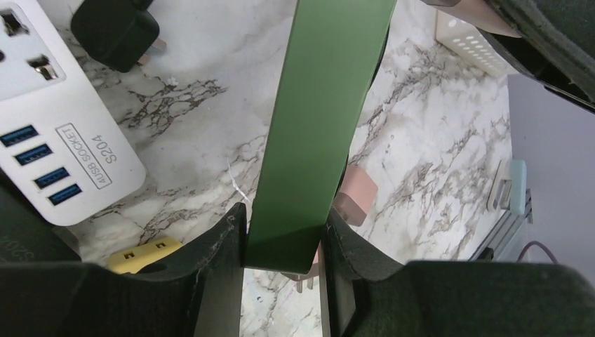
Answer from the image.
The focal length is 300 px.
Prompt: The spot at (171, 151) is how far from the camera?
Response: About 20.1 centimeters from the camera.

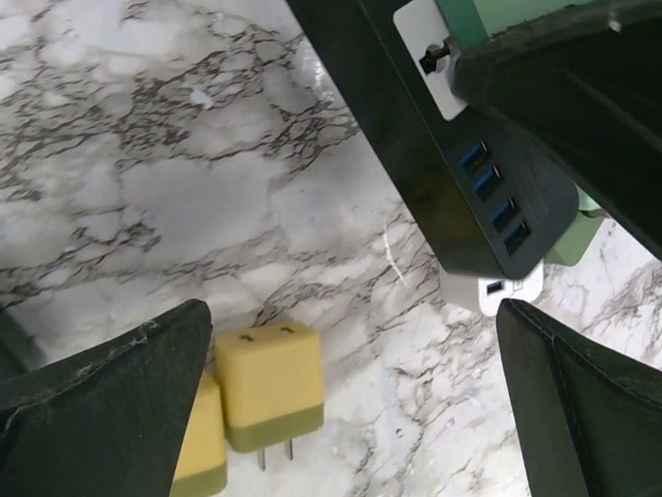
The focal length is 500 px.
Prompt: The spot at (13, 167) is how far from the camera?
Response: About 17.7 centimeters from the camera.

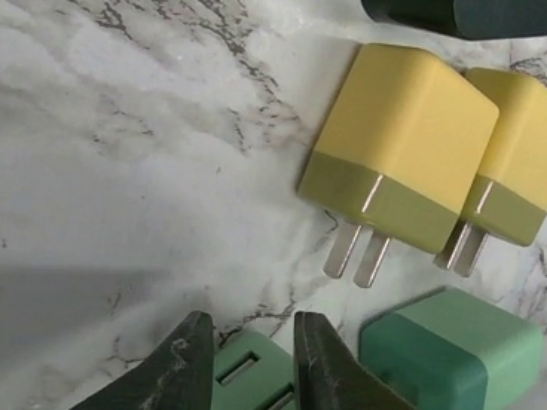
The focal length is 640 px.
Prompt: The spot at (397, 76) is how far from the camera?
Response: About 15.7 centimeters from the camera.

